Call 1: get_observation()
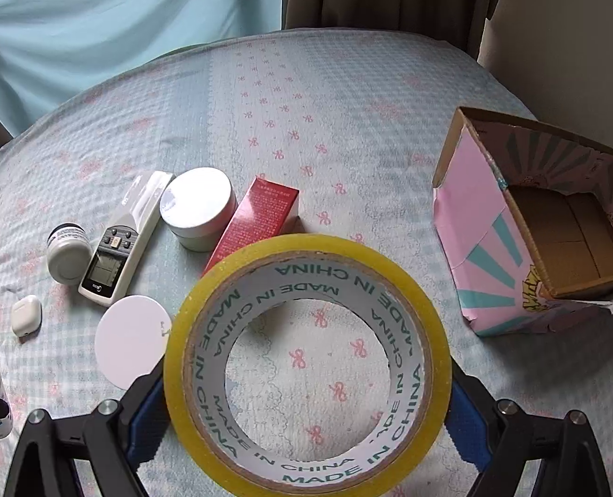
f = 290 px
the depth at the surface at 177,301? 23.2cm
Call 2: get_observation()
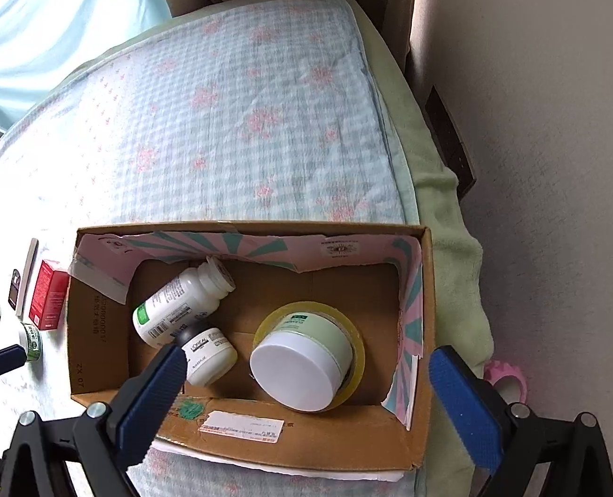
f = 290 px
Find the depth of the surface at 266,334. 23.4cm
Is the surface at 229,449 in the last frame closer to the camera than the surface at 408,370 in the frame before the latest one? no
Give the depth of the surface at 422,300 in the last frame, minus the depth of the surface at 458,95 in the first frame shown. -21.7cm
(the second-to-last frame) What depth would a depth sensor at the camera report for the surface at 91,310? 22.5cm
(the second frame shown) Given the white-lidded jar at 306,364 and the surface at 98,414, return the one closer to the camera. the surface at 98,414
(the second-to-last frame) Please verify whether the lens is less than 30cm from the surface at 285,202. yes
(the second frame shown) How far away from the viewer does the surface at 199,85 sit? 36.5cm
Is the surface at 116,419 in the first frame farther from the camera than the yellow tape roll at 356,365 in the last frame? no
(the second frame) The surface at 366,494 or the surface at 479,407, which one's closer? the surface at 479,407
